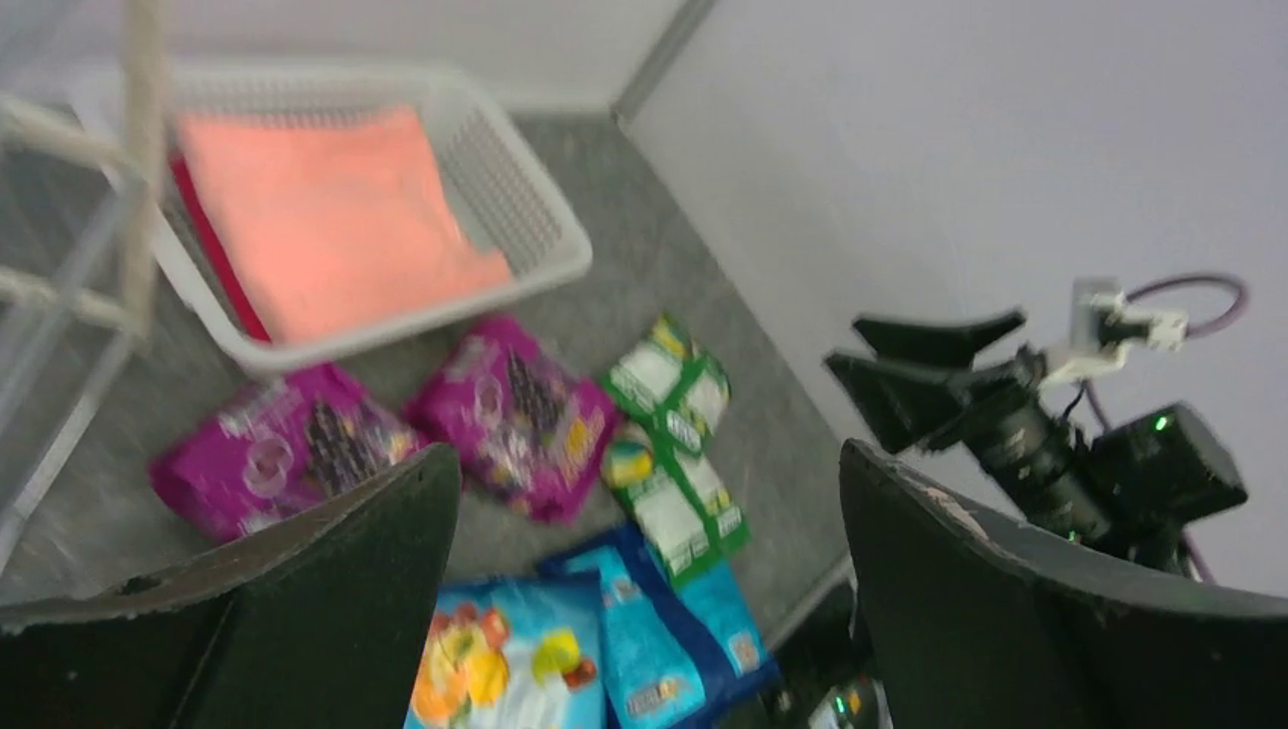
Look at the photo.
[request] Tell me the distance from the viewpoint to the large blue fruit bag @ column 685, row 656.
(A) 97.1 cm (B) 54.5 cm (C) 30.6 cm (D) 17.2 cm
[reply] B
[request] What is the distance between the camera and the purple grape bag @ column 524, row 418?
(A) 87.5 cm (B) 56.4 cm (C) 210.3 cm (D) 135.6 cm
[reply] B
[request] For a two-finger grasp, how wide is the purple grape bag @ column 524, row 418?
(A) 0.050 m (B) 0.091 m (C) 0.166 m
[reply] C
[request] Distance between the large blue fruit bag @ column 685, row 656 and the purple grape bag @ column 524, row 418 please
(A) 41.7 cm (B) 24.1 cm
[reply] B
